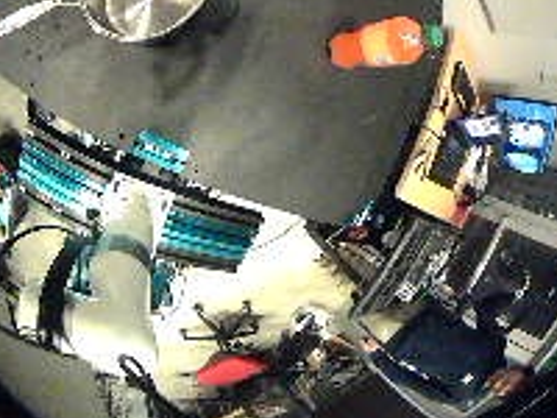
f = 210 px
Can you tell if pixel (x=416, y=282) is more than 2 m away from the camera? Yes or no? No.
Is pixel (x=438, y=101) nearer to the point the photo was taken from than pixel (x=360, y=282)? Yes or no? Yes.
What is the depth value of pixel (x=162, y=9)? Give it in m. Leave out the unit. 0.193
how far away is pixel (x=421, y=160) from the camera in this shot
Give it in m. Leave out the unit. 0.672
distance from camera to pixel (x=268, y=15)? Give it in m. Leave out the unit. 0.257
